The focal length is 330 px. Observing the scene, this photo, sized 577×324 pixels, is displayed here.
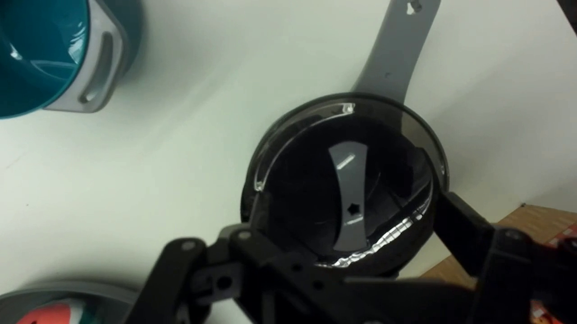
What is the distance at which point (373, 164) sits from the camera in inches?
6.73

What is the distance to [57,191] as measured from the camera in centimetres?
26.5

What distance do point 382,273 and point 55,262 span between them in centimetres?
27.2

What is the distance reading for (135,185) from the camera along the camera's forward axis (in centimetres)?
26.6

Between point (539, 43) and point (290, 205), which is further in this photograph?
point (539, 43)

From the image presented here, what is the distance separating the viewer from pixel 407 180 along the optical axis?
177 millimetres

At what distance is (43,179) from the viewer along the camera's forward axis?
0.262 meters

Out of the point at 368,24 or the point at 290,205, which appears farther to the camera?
the point at 368,24

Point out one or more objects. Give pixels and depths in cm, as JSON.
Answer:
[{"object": "blue pot", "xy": [40, 54], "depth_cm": 23.2}, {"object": "grey bar handle", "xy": [353, 193], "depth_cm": 16.9}]

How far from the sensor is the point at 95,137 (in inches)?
9.99

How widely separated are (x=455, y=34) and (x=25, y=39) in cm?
30.3

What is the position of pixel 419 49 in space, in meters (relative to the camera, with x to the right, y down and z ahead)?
(0.067, -0.059, 0.171)

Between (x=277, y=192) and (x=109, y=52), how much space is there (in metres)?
0.108

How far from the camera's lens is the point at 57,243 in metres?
0.279

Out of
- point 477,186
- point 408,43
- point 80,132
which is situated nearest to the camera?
point 408,43

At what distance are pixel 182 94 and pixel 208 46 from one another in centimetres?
4.0

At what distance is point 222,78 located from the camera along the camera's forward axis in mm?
244

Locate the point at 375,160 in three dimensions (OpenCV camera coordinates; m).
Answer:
(0.044, -0.001, 0.171)
